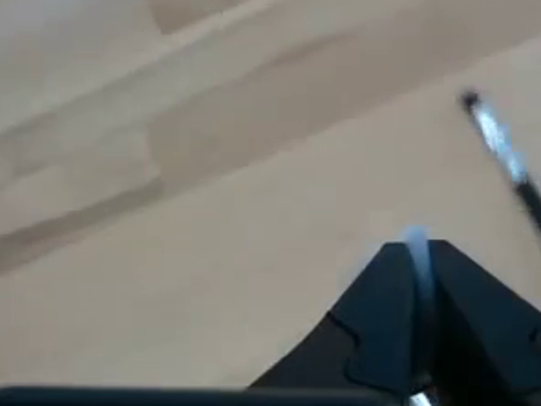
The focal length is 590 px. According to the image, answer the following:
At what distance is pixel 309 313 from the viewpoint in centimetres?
28.4

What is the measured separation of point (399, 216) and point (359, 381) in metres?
0.23

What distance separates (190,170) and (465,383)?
0.26 metres

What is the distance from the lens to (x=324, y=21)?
0.33 metres

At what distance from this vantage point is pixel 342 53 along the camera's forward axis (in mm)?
321

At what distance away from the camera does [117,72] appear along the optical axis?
1.142 ft

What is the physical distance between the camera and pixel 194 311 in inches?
11.68

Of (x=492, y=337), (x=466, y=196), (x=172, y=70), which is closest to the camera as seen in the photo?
(x=492, y=337)

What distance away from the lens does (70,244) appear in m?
0.32

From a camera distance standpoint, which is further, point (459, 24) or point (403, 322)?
point (459, 24)

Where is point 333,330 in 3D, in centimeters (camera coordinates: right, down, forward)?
(0.8, 1.5, 7.2)

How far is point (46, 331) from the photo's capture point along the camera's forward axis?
31.0 centimetres

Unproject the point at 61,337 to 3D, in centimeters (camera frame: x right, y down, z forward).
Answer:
(-10.1, 6.5, 30.8)

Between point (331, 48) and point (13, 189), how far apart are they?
0.19 metres

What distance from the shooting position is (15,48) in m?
0.37

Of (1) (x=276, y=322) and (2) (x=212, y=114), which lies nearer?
(1) (x=276, y=322)

